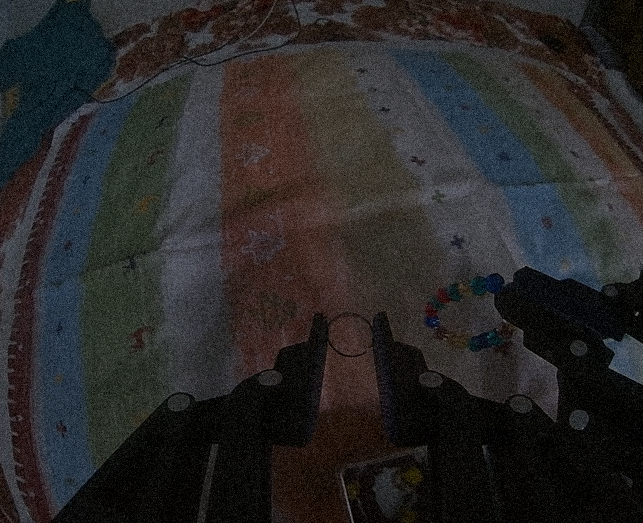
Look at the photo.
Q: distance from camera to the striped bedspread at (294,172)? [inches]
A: 12.9
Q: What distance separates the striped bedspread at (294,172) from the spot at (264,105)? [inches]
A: 5.7
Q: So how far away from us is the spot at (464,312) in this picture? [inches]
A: 9.9
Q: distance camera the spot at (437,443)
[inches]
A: 2.2
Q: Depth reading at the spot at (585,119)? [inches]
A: 16.6
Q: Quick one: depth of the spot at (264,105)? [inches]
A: 15.1
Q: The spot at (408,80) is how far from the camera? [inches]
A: 16.5
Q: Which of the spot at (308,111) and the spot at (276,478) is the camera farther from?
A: spot at (308,111)
